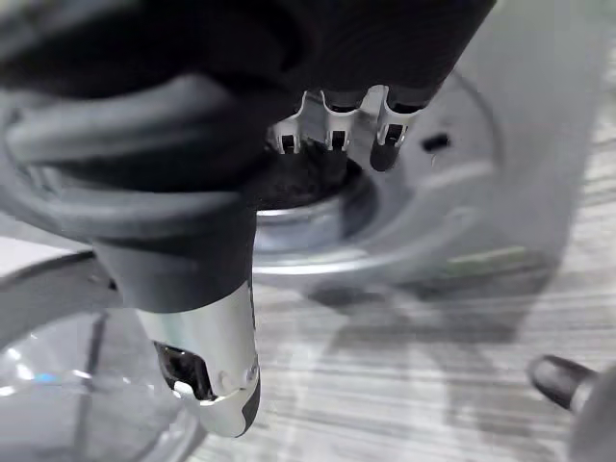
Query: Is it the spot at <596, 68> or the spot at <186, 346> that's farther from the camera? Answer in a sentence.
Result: The spot at <596, 68> is further.
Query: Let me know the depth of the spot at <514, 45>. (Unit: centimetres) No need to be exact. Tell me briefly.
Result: Depth: 12 cm.
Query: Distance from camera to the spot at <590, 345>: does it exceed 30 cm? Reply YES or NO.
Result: YES
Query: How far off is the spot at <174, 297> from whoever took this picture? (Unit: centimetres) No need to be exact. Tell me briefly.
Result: Depth: 6 cm.
